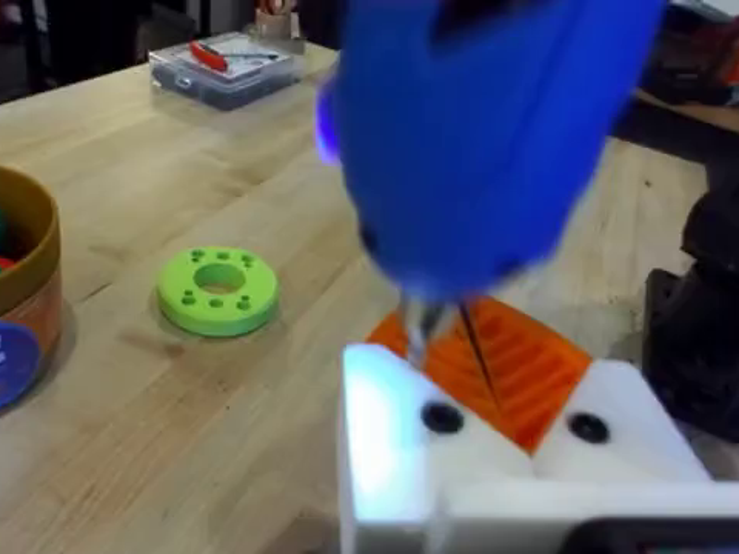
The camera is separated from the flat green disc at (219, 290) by 16 in.
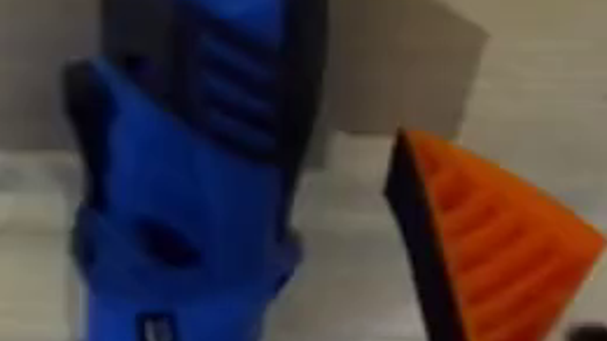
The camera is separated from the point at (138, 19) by 7 in.
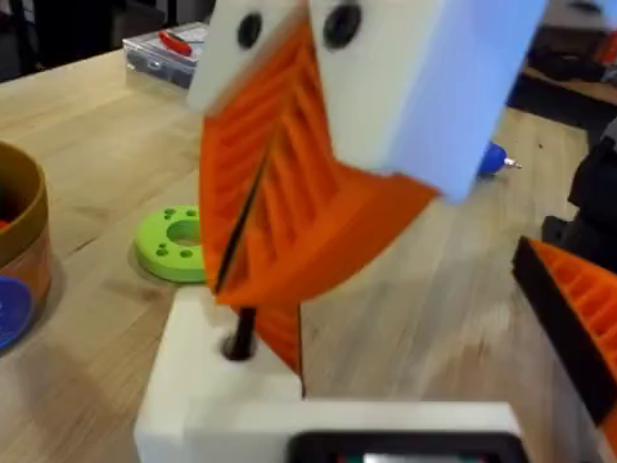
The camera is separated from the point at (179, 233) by 16 in.
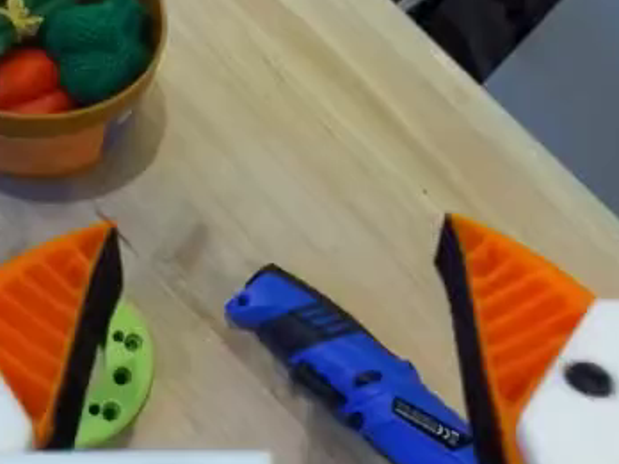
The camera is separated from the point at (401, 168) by 19 in.
